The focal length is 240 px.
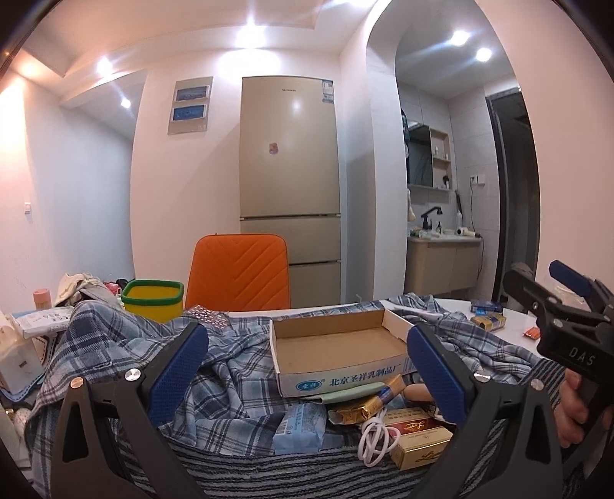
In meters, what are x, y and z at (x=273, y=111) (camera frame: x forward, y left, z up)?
(1.064, 0.171, 0.763)

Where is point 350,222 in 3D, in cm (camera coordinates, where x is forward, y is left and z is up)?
(172.7, -33.2, 25.0)

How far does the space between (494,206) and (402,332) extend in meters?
1.92

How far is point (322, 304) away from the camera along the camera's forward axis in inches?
50.56

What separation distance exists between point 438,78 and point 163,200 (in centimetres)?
263.1

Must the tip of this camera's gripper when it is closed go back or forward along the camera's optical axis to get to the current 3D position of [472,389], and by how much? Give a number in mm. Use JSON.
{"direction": "back", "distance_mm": 75}

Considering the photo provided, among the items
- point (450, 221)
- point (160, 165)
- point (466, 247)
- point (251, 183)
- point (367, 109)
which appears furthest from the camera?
point (450, 221)

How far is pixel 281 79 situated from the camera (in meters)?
1.04

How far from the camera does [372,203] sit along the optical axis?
1.38 meters

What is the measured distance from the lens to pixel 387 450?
133 mm

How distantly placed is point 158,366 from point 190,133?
1840 mm

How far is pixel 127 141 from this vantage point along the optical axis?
2.53m

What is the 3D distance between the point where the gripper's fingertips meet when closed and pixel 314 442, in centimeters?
13.2

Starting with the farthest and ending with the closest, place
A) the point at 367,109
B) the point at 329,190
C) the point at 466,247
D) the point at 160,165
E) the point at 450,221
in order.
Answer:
the point at 450,221 > the point at 466,247 > the point at 160,165 > the point at 367,109 > the point at 329,190

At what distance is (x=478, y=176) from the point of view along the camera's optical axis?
1.65 m

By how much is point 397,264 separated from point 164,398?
150.7 centimetres

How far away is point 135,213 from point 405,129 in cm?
206.2

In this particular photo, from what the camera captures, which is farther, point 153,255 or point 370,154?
point 153,255

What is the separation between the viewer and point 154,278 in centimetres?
154.1

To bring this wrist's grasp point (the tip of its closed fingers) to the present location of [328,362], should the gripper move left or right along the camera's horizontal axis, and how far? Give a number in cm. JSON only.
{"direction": "right", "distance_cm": 3.6}

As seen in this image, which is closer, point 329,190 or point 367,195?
point 329,190

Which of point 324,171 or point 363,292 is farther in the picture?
point 363,292

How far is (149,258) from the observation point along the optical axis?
1508mm

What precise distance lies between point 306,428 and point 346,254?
1.71m

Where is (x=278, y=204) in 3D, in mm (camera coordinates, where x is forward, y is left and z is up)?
(1152, 135, 261)

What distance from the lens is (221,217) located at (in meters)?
1.58

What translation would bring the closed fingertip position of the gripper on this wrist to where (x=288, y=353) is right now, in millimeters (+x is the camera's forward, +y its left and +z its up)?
(245, 30, -130)
